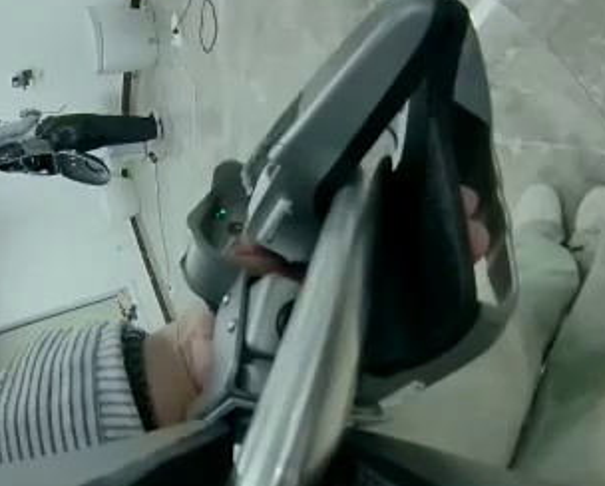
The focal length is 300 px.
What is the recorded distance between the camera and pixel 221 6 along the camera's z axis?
4.082ft

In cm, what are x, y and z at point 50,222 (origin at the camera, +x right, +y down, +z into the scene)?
(-328.0, -35.5, 317.5)

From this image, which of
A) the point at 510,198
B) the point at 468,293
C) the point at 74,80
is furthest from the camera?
the point at 74,80

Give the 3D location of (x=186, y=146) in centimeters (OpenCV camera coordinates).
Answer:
(-79.5, -68.7, 196.5)

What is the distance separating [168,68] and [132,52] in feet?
1.178

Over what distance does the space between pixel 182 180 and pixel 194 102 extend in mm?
666

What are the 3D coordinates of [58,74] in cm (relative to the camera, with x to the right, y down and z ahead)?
(-228.3, -171.0, 219.3)

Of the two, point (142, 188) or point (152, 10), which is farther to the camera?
point (142, 188)

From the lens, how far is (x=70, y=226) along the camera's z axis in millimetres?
3331

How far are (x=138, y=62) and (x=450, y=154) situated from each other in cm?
266.2

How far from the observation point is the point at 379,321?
9.5 centimetres

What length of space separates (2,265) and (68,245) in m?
0.949

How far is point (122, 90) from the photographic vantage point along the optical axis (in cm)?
269.8

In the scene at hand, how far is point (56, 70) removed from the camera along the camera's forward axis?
2.159 meters

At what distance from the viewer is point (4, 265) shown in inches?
110.97

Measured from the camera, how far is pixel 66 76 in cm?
225.3

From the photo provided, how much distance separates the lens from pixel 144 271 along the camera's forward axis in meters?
3.536

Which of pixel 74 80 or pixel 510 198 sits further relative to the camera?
pixel 74 80

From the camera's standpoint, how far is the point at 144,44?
6.246 feet

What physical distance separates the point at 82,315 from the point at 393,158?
4572 mm

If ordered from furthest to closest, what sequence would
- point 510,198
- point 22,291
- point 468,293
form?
point 22,291, point 510,198, point 468,293

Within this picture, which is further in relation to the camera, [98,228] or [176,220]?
[98,228]
